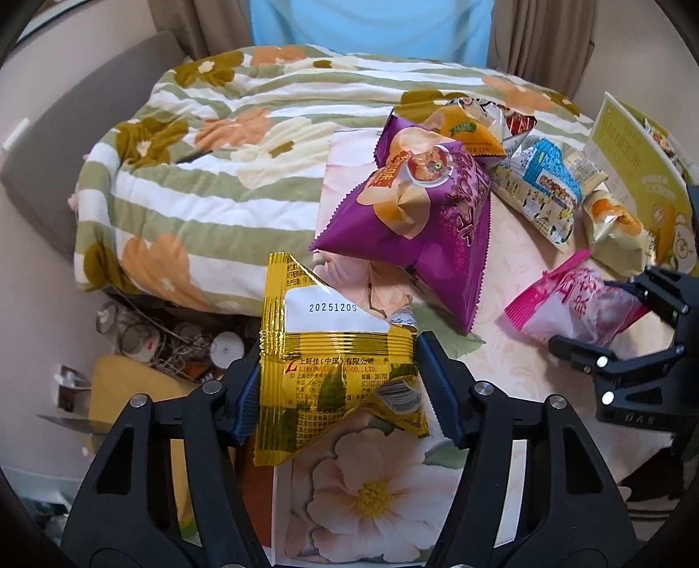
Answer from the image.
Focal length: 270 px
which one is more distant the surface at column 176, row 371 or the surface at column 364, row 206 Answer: The surface at column 176, row 371.
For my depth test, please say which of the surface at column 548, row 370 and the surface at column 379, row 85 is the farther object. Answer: The surface at column 379, row 85.
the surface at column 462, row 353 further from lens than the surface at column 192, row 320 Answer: No.
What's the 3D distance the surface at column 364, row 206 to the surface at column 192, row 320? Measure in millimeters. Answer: About 910 millimeters.
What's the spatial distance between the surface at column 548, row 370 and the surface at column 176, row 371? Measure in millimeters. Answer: About 999 millimeters.
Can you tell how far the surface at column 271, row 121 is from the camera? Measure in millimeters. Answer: About 671 millimeters.
